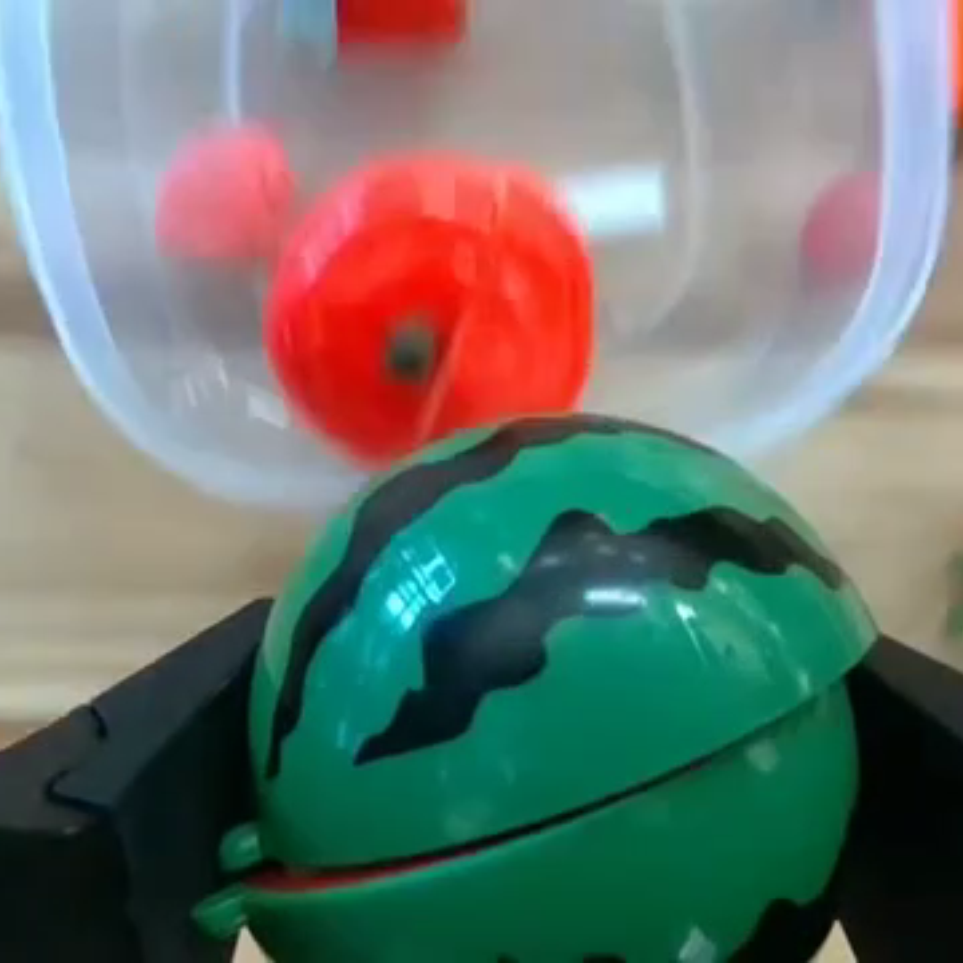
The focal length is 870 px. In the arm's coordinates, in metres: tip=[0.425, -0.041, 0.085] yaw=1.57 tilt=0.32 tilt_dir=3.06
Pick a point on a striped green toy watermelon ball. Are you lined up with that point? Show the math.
Striped green toy watermelon ball: at (555, 702)
Where the gripper would land: (541, 640)
Error right in the picture ≈ -0.004 m
Error up in the picture ≈ 0.005 m (measured parallel to the ground, though from here the point appears below the landing spot)
Picture right, in the arm's axes = (cos(yaw), sin(yaw)) = (cos(1.57), sin(1.57)) = (0.001, 1.000)
Picture up, in the arm's axes = (-sin(yaw), cos(yaw)) = (-1.000, 0.001)
Move = error right × picture right + error up × picture up = -0.004 × (0.001, 1.000) + 0.005 × (-1.000, 0.001) = (-0.005, -0.004) m
Goal = tip + move = (0.425, -0.041) + (-0.005, -0.004) = (0.420, -0.045) m
Length of the move = √((-0.005)² + (-0.004)²) = 0.006 m
Lined up (within 0.02 m)? 0.006 < 0.02, so yes
